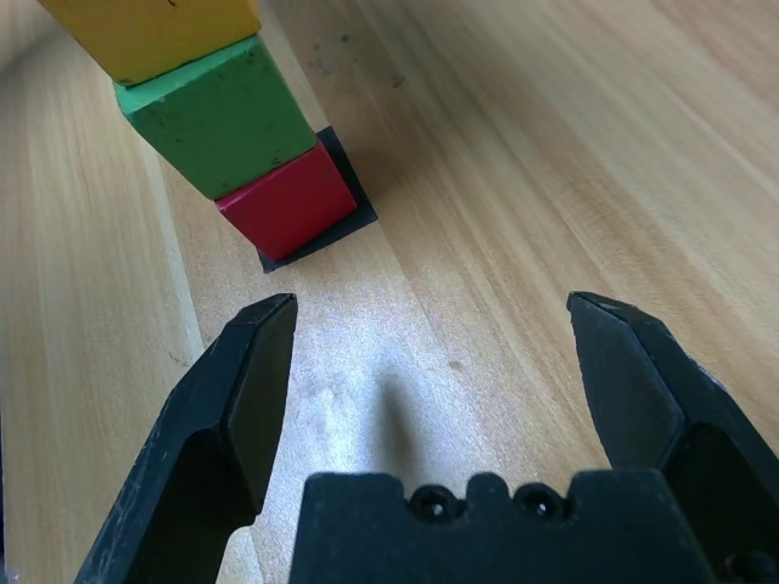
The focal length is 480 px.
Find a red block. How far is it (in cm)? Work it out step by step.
Location: (290, 206)
Edge pixels: (242, 233), (341, 175)
Size in the image = sqrt((341 - 242)^2 + (233 - 175)^2) = 115 px
Real size: about 4.0 cm
Distance from the camera = focal length * real size / size in the image = 480 * 4.0 / 115 = 16.7 cm
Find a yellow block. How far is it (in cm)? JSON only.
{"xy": [166, 31], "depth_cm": 11.3}
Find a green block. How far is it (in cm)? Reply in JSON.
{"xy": [220, 121], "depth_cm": 13.0}
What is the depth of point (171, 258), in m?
0.203
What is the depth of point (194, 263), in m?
0.199
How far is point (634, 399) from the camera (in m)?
0.091
